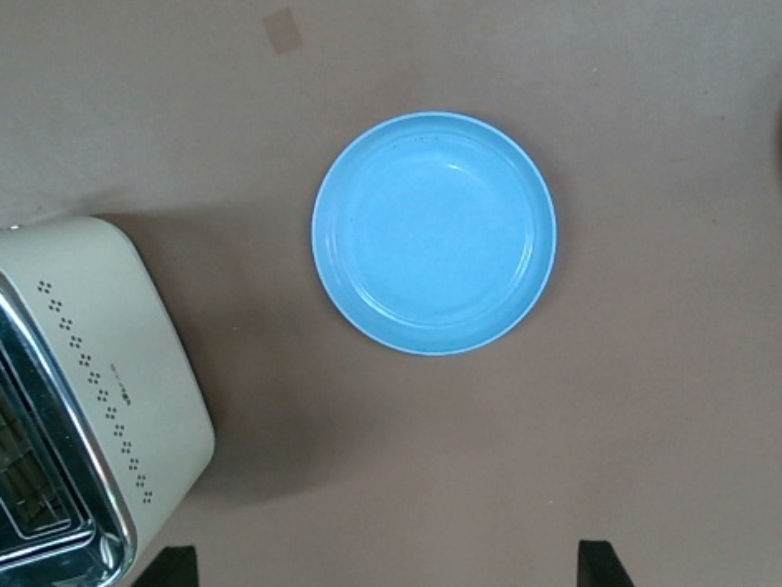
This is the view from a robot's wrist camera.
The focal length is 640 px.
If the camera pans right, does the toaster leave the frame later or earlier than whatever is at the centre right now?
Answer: earlier
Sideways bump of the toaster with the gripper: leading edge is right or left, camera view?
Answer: left
